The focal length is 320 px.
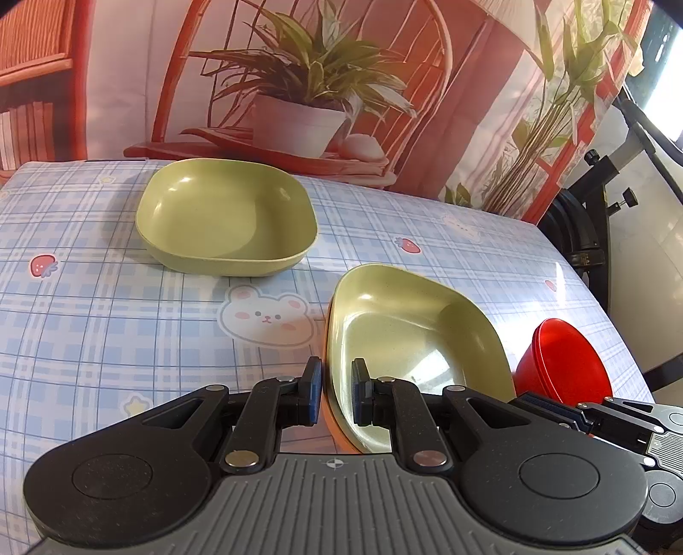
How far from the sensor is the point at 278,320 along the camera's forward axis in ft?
0.729

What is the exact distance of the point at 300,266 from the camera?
0.267 m

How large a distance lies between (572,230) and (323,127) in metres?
0.783

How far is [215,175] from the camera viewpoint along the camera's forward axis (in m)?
0.284

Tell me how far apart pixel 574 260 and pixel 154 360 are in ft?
3.194

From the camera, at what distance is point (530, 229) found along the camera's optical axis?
574 mm

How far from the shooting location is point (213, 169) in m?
0.283

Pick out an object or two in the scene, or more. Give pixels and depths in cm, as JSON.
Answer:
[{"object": "desk", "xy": [107, 325], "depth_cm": 16.9}]

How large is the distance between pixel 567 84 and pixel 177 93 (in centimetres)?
73.4

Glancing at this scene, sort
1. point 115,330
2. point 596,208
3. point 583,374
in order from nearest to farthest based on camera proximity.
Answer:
point 115,330
point 583,374
point 596,208

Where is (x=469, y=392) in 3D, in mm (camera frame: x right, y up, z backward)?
(43, -33, -91)

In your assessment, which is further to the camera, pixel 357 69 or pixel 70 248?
pixel 357 69

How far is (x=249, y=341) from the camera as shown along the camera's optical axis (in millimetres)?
203

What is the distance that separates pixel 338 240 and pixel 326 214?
44mm

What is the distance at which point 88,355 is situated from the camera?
0.151m

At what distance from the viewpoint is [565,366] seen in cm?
25.1

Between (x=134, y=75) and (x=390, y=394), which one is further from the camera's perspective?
(x=134, y=75)

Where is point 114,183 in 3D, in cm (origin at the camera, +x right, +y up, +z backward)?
(-22.9, 10.9, -26.1)
